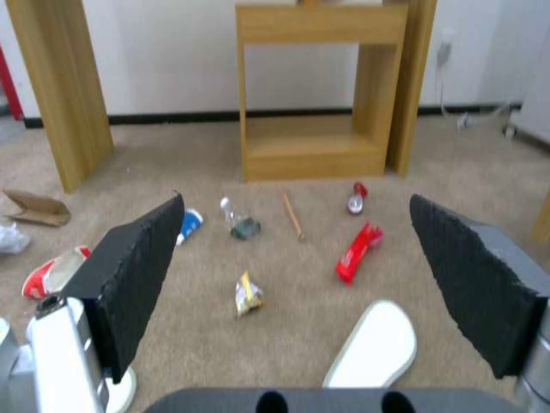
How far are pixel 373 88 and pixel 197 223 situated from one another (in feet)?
2.721

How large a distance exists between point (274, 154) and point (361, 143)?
375mm

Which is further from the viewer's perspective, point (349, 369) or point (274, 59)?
point (274, 59)

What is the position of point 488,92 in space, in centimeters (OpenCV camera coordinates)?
(133.9, -53.3, 169.5)

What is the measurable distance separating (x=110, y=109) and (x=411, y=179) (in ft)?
5.292

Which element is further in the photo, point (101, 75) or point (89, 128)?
point (101, 75)

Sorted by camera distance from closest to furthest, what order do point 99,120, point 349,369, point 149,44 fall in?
point 349,369 → point 99,120 → point 149,44

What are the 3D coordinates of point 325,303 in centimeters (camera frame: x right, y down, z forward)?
(12.5, 17.9, 67.3)

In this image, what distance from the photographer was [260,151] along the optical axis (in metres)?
1.094

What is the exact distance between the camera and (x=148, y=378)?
21.24 inches

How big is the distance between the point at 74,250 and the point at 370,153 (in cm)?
101.0

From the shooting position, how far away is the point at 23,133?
1.513 m

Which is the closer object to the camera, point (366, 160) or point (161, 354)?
point (161, 354)

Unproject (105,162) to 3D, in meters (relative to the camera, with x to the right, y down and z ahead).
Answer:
(-0.776, -0.150, 1.253)

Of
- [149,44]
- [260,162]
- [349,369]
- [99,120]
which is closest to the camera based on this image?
[349,369]

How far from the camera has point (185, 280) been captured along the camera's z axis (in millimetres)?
730

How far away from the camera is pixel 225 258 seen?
78.8 centimetres

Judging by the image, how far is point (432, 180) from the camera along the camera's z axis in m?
1.116

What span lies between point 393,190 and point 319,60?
2.589 feet

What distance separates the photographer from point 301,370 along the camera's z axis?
55.1 cm

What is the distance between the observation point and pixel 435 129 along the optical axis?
1.539 m

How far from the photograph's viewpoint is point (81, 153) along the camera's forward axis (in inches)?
43.96

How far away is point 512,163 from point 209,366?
1.440 m
